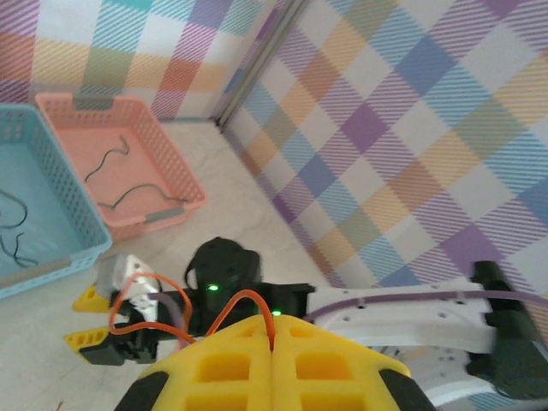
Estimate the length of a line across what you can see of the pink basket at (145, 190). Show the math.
True span ≈ 29.4 cm
Edges: (91, 97), (165, 226)
Apparent span = sqrt((165 - 91)^2 + (226 - 97)^2) = 149 px
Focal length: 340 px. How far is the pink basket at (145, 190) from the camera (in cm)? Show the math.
Distance = focal length * true span / apparent span = 340 * 29.4 / 149 = 67.1 cm
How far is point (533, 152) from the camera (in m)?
0.598
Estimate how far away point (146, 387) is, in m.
0.059
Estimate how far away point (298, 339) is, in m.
0.076
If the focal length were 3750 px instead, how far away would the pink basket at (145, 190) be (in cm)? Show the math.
Distance = focal length * true span / apparent span = 3750 * 29.4 / 149 = 739.9 cm
